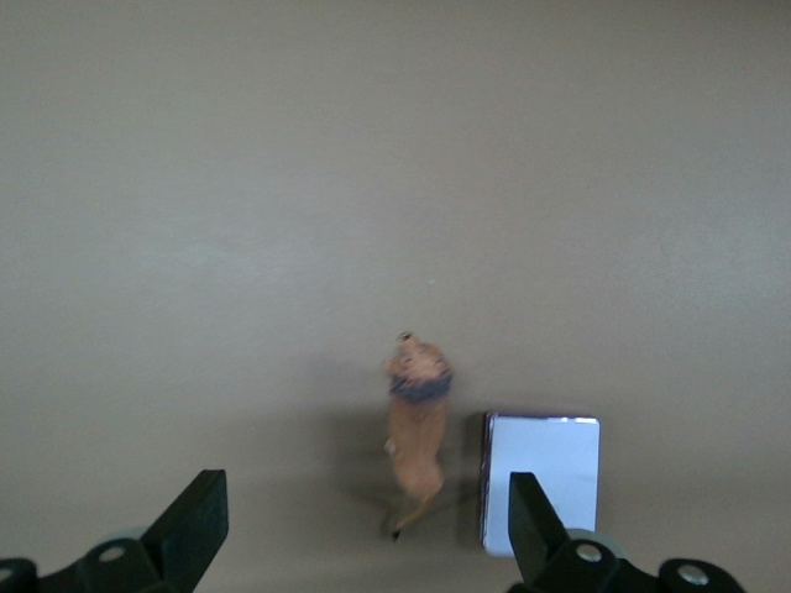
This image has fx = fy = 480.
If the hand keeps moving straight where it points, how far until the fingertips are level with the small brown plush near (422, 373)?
12.0 centimeters.

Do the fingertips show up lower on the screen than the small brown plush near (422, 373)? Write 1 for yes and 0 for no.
1.

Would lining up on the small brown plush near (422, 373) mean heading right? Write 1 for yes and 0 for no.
1

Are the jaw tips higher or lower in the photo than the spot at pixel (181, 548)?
Higher.

